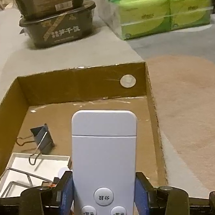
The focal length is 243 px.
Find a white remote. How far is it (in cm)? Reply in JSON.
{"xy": [103, 171], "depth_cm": 12.9}
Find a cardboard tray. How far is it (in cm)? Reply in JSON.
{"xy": [151, 102], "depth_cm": 31.2}
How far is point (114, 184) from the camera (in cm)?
12.8
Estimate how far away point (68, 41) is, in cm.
61.7
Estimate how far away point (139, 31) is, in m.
0.558
